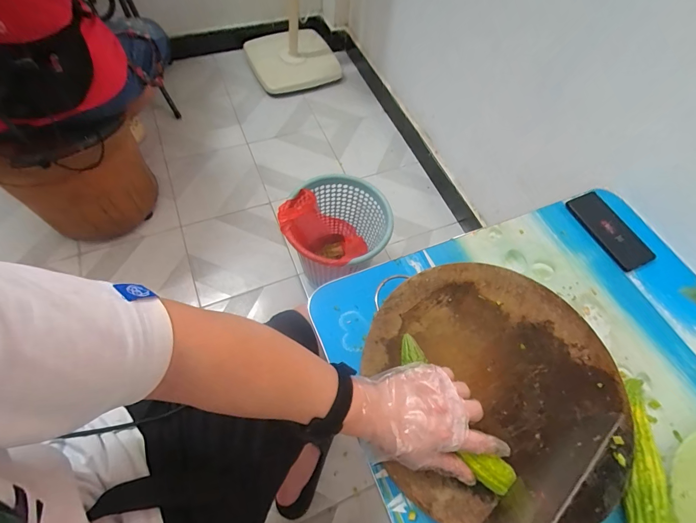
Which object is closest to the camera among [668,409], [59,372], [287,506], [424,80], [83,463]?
[59,372]

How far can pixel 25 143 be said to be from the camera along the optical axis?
0.713 meters

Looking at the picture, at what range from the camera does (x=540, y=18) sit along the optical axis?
99.7cm

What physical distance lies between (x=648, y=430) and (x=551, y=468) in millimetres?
215

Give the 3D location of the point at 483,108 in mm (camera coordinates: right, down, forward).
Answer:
(447, -504, 1155)

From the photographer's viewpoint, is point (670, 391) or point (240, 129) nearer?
point (670, 391)

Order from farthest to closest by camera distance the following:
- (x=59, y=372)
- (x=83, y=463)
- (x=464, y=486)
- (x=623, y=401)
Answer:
(x=623, y=401) > (x=464, y=486) > (x=83, y=463) > (x=59, y=372)

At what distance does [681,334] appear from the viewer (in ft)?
1.848

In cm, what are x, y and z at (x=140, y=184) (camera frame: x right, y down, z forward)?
(-57.5, -21.4, 97.4)

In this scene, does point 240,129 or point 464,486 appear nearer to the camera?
point 464,486

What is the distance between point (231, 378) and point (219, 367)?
0.053 ft

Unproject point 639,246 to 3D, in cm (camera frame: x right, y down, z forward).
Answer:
(52.2, -2.6, 62.9)

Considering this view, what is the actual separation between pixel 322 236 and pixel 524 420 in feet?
2.598

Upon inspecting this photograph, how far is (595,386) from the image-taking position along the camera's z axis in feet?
1.525

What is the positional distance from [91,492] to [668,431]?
2.294 ft

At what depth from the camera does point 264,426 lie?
1.464 feet

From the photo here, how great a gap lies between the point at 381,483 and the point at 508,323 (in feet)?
0.895

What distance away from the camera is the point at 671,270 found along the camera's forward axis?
0.616 meters

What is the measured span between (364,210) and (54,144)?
0.720 metres

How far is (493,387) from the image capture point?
0.457 meters

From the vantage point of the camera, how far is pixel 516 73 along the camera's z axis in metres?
1.025

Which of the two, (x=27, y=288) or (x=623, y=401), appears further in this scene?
(x=623, y=401)

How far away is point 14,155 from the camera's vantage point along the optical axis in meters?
0.730
